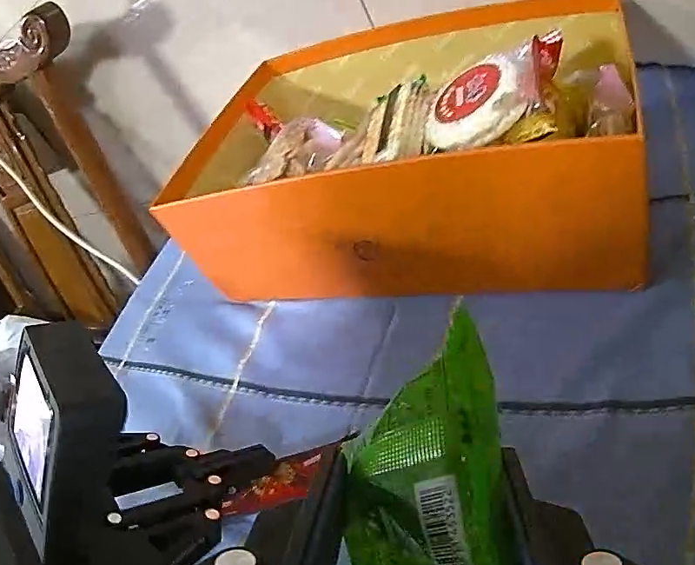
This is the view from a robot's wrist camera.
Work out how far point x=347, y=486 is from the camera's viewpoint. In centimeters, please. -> About 10.9 cm from the camera.
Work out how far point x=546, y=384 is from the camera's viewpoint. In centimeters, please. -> About 28.0 cm from the camera.
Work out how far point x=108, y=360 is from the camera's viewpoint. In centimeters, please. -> About 48.6 cm from the camera.
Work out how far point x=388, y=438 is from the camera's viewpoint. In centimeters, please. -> About 10.7 cm from the camera.
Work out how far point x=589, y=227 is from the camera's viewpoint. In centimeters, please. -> About 26.6 cm from the camera.
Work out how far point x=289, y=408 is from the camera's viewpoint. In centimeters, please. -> About 35.1 cm from the camera.
